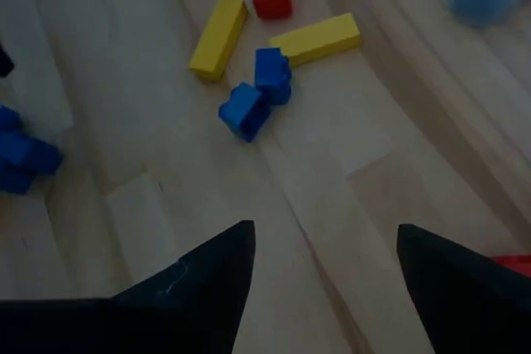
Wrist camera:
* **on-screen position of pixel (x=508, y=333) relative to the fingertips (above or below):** below
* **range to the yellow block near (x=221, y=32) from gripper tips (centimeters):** 22.9
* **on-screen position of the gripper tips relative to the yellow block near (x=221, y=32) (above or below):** below
